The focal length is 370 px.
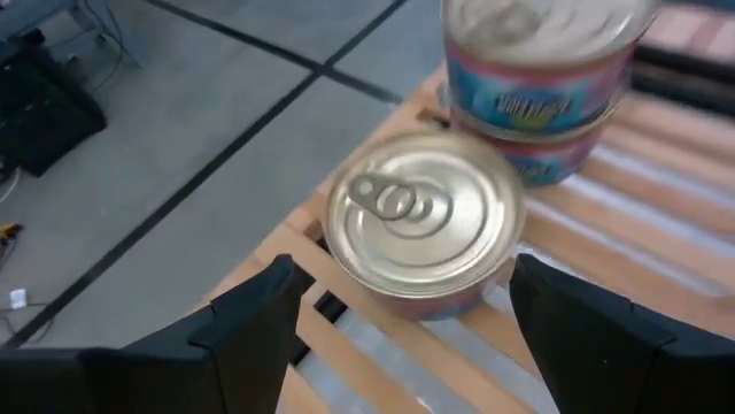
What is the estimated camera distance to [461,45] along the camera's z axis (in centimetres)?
15.5

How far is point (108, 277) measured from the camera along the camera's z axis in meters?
1.443

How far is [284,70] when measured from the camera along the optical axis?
202.2 cm

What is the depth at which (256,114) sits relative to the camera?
1.845m

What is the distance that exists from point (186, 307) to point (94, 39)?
2.306 m

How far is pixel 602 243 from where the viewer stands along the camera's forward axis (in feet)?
0.595

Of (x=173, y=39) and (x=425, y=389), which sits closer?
(x=425, y=389)

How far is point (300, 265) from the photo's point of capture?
0.681 feet

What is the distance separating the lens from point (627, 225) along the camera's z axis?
182mm

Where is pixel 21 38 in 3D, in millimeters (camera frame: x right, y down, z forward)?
(-1745, -859, 1843)

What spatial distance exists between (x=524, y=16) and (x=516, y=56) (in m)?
0.021

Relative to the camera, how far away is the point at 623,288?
0.167 metres

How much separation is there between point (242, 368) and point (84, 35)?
3.363 m

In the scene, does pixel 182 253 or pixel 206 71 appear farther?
pixel 206 71

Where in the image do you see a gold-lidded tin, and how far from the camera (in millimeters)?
[424,222], 145 millimeters

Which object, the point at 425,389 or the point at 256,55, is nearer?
the point at 425,389

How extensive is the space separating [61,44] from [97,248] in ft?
5.880

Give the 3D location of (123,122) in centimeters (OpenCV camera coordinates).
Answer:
(-134.4, -47.9, 200.0)
